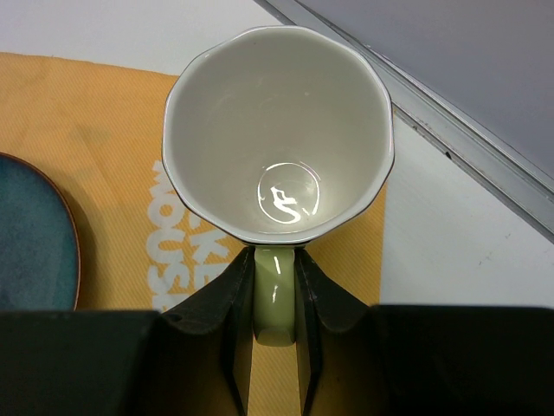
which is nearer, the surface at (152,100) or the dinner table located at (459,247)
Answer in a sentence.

Between the surface at (152,100) and the dinner table located at (459,247), the one that comes first in depth is the dinner table located at (459,247).

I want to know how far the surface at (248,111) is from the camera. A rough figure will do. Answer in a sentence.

Looking through the camera, the surface at (248,111) is about 143 mm away.

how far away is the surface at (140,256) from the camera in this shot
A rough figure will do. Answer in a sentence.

In camera coordinates, the surface at (140,256) has a depth of 238 mm.

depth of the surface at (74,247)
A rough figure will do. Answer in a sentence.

The camera depth at the surface at (74,247) is 218 mm.

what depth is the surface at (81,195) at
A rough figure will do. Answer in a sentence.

The camera depth at the surface at (81,195) is 256 mm.

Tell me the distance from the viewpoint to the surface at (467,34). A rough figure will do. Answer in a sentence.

In camera coordinates, the surface at (467,34) has a depth of 224 mm.

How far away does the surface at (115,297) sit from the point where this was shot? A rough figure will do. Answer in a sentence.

The surface at (115,297) sits 228 mm from the camera.

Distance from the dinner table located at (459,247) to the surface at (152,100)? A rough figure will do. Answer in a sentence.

In the real scene, the surface at (152,100) and the dinner table located at (459,247) are separated by 267 mm, point to point.

